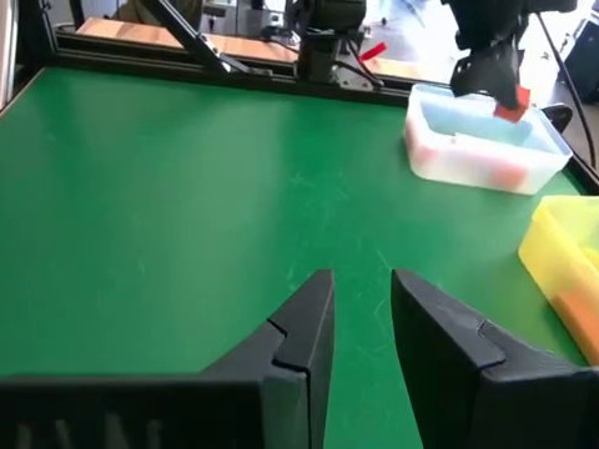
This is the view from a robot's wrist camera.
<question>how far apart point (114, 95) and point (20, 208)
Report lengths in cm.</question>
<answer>approx. 21.2 cm</answer>
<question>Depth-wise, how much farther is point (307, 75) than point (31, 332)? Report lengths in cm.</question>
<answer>approx. 29.7 cm</answer>
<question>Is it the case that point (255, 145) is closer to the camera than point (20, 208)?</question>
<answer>no</answer>
